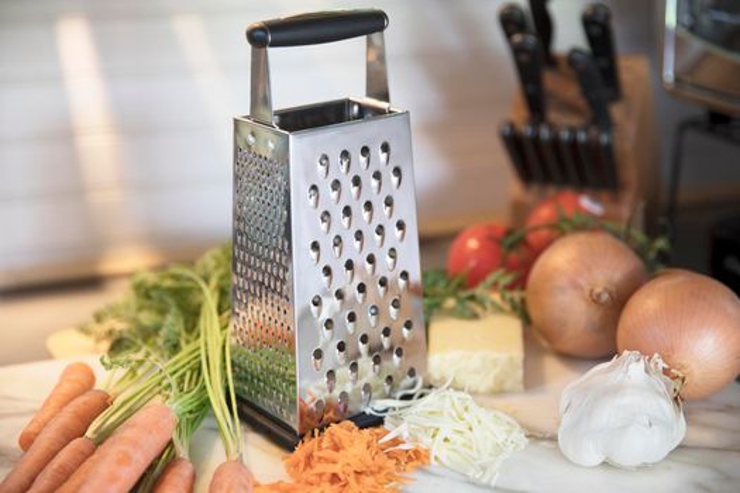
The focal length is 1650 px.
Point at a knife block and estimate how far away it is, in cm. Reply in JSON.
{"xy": [625, 141], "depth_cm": 133.3}
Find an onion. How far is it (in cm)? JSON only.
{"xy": [582, 292], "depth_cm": 100.8}
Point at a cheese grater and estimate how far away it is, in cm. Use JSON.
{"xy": [324, 242], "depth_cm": 90.7}
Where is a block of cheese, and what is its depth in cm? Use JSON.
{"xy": [477, 352], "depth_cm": 97.8}
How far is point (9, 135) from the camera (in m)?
1.391
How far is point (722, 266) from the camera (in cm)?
126.4
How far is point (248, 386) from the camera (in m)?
0.971
